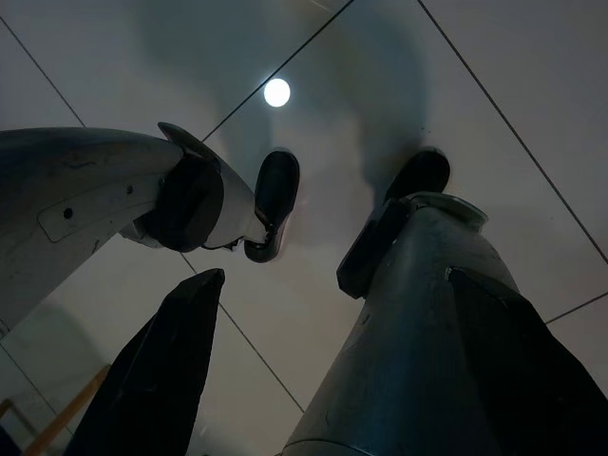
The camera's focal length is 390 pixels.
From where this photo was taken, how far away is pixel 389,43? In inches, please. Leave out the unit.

22.2

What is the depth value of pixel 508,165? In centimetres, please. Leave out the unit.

56.3

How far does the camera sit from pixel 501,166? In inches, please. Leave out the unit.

22.3

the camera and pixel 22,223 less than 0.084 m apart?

No.

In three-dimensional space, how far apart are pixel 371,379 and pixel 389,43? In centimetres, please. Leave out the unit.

56.0

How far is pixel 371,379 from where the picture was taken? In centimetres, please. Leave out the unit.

11.5

